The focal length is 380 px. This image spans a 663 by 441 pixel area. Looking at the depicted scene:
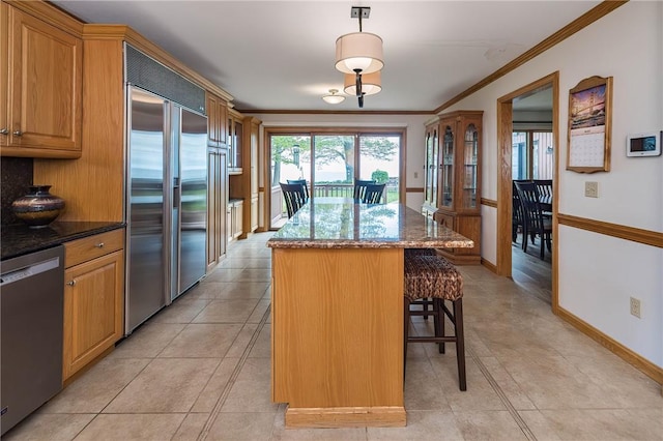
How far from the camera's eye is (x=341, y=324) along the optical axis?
174 centimetres

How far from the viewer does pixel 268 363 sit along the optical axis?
93.0 inches

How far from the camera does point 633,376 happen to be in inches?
87.1

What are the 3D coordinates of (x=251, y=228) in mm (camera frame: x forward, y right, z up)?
(7000, -1496, -145)

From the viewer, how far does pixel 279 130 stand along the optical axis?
7461mm

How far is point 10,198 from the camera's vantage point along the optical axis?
7.82 feet

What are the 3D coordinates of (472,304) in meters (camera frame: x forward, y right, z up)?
(3.44, 1.29, -0.77)

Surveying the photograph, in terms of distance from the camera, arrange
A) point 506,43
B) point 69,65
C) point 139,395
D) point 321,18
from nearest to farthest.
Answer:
point 139,395, point 69,65, point 321,18, point 506,43

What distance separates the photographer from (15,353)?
163 centimetres

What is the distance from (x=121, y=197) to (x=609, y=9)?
11.6 ft

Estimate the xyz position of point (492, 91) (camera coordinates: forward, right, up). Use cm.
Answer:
(463, 199, 159)

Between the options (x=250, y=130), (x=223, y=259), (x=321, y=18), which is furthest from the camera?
(x=250, y=130)

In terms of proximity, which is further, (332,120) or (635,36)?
(332,120)

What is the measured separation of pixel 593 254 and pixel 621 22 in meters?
1.58

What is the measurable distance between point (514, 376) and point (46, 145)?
3.08 metres

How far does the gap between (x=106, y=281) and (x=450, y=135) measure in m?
4.64

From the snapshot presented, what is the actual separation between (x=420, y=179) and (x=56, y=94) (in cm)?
610

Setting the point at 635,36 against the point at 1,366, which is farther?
the point at 635,36

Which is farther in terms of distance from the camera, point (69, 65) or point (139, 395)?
point (69, 65)

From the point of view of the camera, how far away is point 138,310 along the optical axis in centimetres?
274

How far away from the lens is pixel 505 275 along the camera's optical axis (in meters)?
4.38

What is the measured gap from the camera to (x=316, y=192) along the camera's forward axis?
7672 mm

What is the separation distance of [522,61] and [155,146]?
3.55 m
